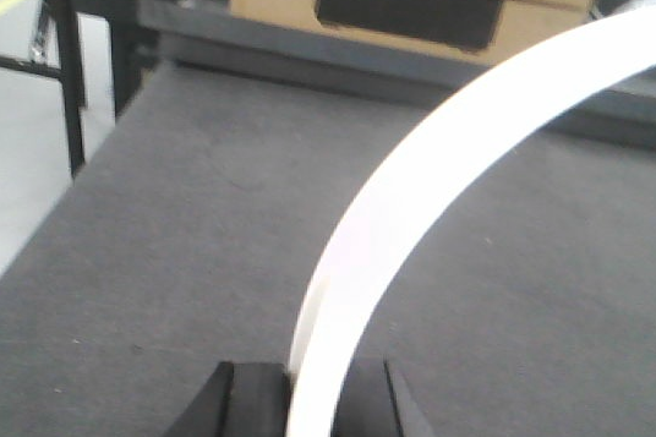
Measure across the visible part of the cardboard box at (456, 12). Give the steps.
Actual size ~ 46.1 cm
Endpoints: (233, 12), (586, 12)
Apparent size = 586 - 233 = 353 px
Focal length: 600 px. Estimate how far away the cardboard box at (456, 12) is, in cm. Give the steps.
Distance = focal length * actual size / apparent size = 600 * 46.1 / 353 = 78.4 cm
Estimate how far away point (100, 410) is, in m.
0.408
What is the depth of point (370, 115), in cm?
82.1
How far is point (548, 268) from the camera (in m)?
0.611
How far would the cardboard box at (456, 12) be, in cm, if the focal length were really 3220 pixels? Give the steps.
Distance = focal length * actual size / apparent size = 3220 * 46.1 / 353 = 420.5 cm
